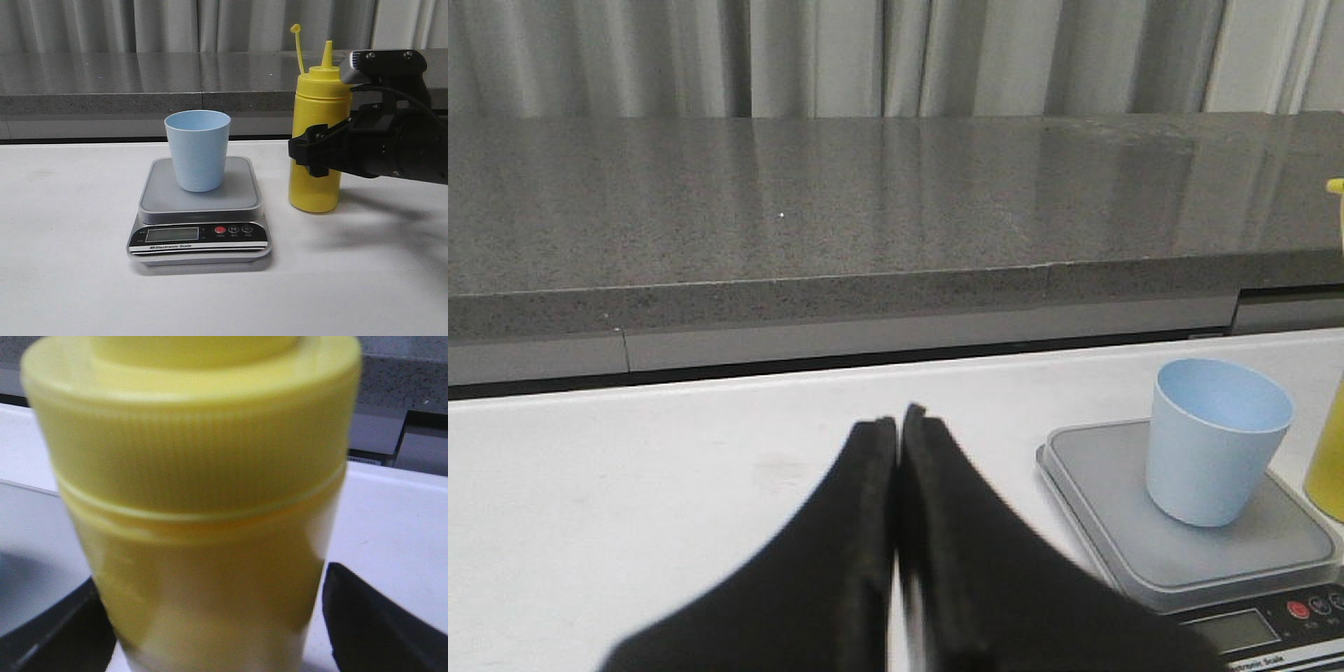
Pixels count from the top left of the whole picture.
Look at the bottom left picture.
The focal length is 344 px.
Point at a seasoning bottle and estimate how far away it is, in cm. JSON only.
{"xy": [204, 476], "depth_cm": 6.6}
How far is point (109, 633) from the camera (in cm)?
9.9
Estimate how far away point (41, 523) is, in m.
0.216
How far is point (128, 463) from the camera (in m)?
0.065
